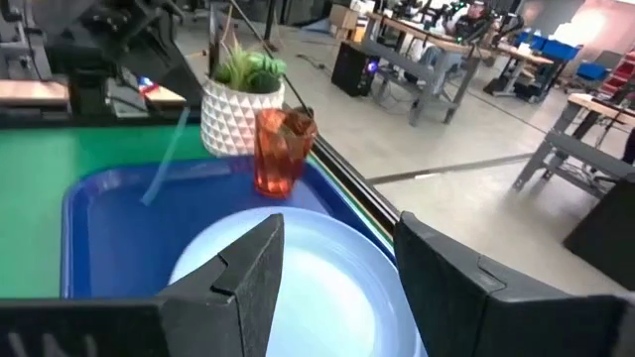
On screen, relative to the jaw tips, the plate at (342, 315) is lower.
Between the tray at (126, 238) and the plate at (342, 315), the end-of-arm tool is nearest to the plate.
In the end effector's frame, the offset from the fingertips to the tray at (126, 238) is 9.0 in left, 5.5 in down and 8.7 in forward.
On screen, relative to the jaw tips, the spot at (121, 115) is higher.
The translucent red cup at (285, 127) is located 15.2 in from the end effector's fingertips.
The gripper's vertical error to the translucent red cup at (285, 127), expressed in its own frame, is 1.8 in down.
